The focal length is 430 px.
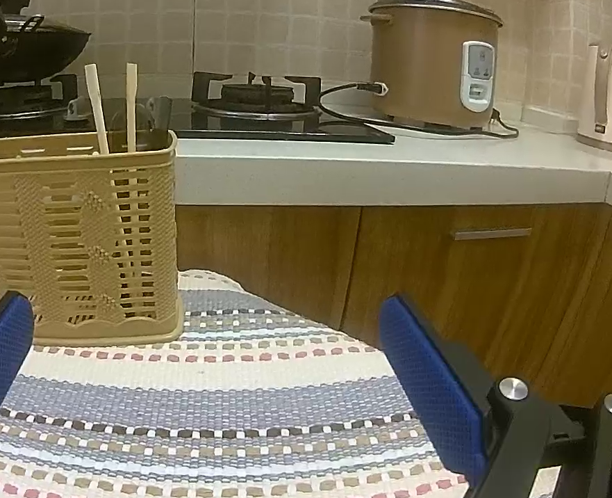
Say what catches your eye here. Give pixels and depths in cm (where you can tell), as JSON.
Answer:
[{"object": "basket", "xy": [55, 231], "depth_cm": 24.2}, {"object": "kettle", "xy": [608, 95]}, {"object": "brown rice cooker", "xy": [434, 60], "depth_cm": 68.0}]

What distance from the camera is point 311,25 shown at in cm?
91.4

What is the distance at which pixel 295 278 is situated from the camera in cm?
50.7

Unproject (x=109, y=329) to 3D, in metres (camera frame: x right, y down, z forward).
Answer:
(-0.140, 0.063, 0.287)

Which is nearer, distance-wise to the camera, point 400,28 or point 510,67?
point 400,28

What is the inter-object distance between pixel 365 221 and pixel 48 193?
1.147 ft

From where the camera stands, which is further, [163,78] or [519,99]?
[519,99]

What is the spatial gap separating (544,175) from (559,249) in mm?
164

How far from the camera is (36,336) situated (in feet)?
0.892

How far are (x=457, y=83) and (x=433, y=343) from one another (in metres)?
0.706

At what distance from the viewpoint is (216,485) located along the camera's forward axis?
0.203 meters

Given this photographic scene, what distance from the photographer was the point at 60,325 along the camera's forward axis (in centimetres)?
27.4

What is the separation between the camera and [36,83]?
1.921ft

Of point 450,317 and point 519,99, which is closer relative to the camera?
point 450,317

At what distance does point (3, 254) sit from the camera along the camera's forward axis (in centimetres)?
23.8

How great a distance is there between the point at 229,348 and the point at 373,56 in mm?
684

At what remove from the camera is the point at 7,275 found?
0.808 feet

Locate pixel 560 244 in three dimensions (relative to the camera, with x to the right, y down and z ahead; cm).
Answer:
(41.8, 1.0, 61.0)
